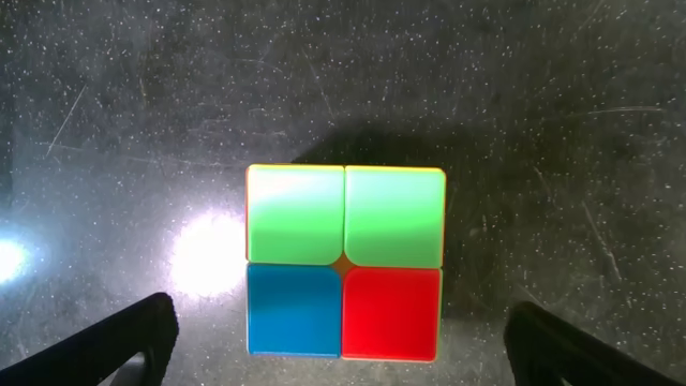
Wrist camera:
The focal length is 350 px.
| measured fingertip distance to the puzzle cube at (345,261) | 1.7 cm |
